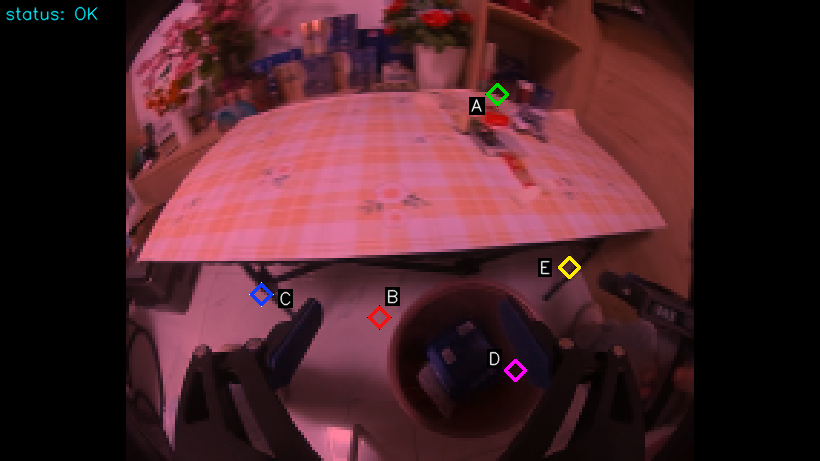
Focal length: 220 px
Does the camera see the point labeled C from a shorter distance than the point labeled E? yes
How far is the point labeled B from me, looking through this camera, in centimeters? 63.5 cm
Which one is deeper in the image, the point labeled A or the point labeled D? the point labeled A
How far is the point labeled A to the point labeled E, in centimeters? 77.9 cm
